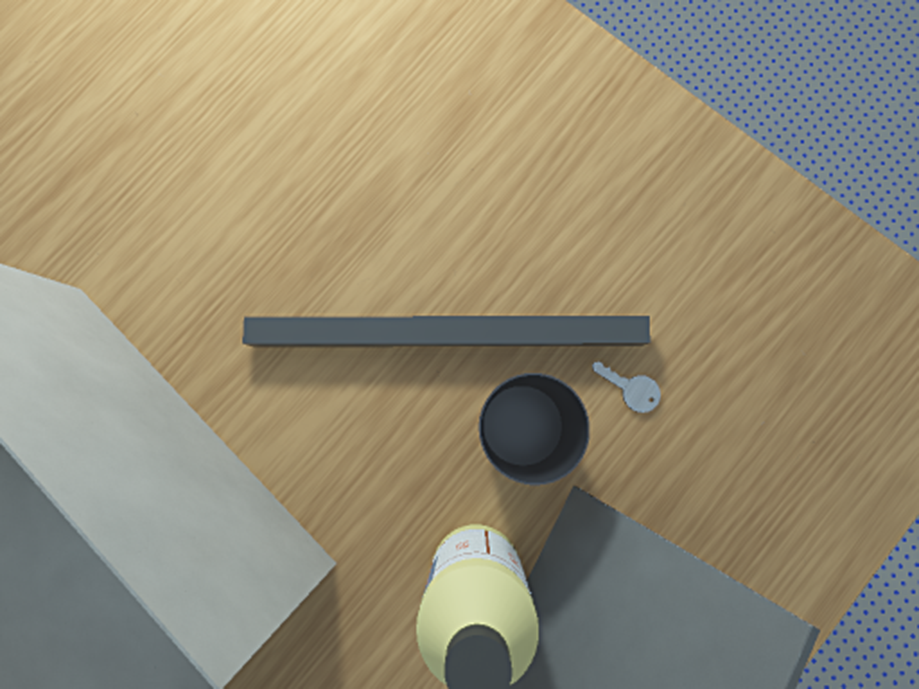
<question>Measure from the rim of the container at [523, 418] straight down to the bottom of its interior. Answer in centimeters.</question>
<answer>8</answer>
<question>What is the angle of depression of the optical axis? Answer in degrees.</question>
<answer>82</answer>
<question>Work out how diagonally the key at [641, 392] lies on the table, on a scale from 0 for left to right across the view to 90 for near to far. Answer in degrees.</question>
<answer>24</answer>
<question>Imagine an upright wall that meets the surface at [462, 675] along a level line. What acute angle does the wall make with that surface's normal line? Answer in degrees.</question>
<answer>0</answer>
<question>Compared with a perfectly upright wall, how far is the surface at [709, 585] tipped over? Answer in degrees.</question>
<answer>24</answer>
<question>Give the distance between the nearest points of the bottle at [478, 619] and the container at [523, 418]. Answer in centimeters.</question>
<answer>4</answer>
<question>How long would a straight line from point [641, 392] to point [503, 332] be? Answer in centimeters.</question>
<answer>11</answer>
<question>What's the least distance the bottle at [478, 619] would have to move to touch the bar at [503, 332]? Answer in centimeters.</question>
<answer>13</answer>
